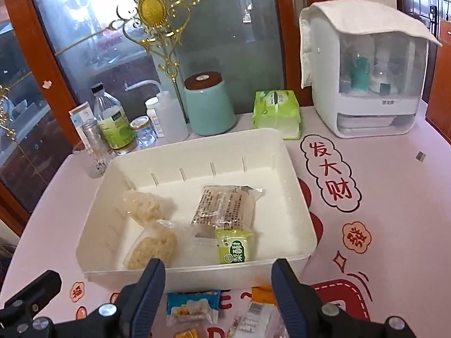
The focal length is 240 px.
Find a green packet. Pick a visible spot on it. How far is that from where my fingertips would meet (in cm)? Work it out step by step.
Where the fingertips would meet: pixel (219, 266), depth ≈ 12.9 cm
Green packet: pixel (233, 243), depth ≈ 31.0 cm
Forward = object depth − fingertip depth = 31.0 − 12.9 = 18.1 cm
Right of the fingertips ≈ 1.9 cm
Down from the fingertips ≈ 1.9 cm
Straight-line distance = √(forward² + right² + down²) = √(18.1² + 1.9² + 1.9²) = 18.3 cm
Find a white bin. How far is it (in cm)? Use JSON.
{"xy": [252, 158], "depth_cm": 43.2}
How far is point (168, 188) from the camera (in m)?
0.463
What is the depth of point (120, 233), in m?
0.399
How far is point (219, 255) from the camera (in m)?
0.314
